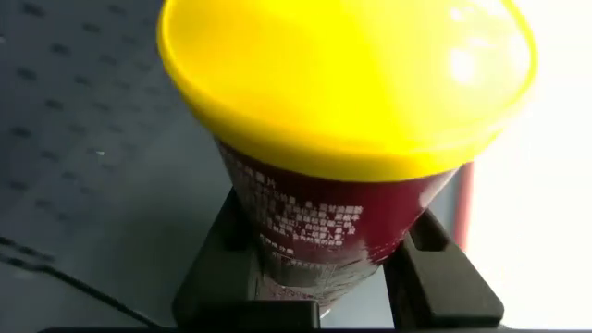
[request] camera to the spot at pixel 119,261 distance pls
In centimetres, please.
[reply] 23.4 centimeters
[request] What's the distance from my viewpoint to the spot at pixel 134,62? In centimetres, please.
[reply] 25.7 centimeters
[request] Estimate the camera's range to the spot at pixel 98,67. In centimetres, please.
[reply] 22.6 centimeters
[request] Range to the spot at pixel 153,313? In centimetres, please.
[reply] 21.6 centimeters
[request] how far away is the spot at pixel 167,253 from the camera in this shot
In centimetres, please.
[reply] 23.8 centimeters
